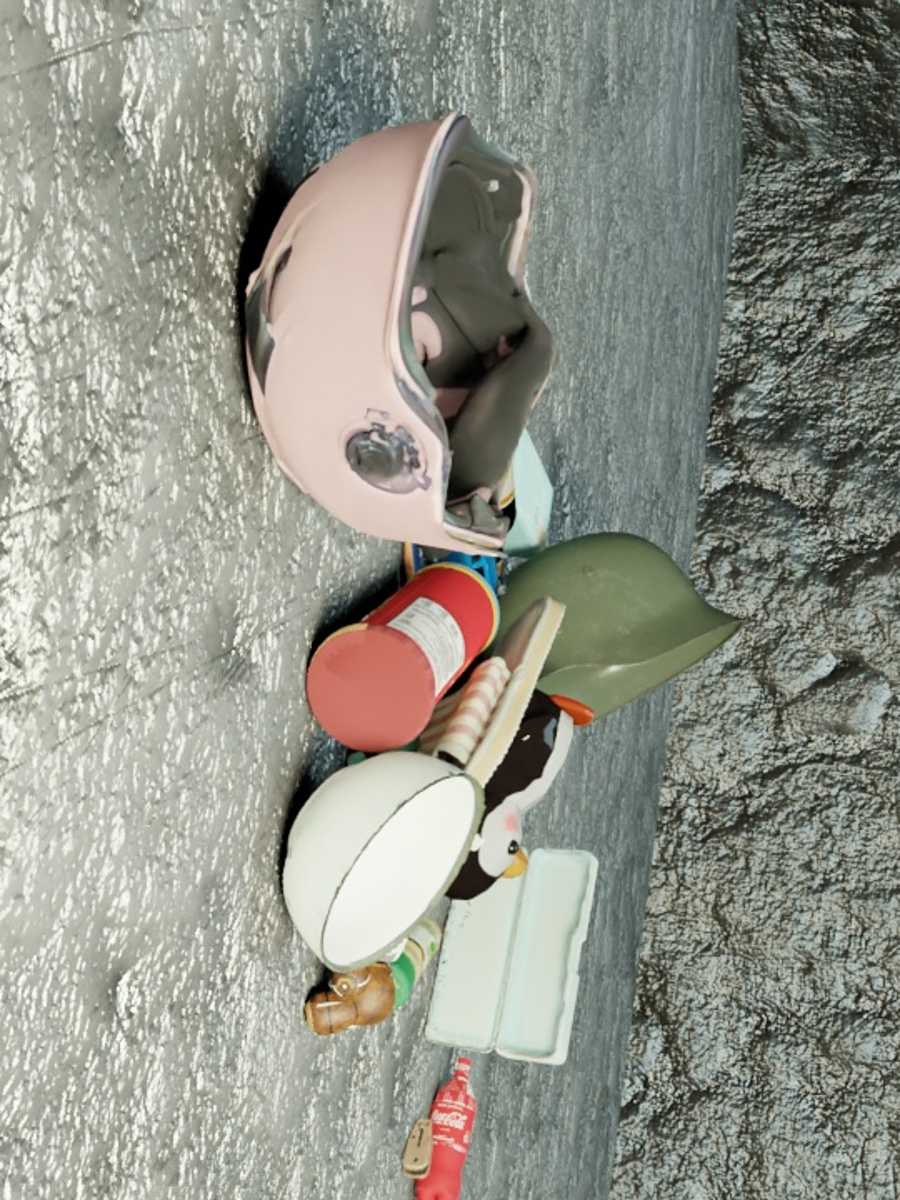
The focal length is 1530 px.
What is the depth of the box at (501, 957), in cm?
142.3
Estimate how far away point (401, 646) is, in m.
1.048
